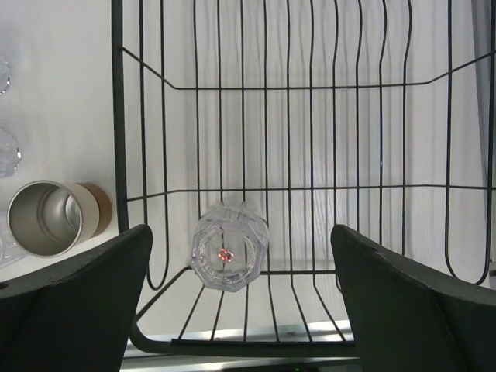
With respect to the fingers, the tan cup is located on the left.
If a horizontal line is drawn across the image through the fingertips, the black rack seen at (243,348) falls below it.
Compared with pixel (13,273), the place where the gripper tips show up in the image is higher.
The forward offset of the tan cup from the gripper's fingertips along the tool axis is 11.7 cm.
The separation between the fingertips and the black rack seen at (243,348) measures 12.0 cm.
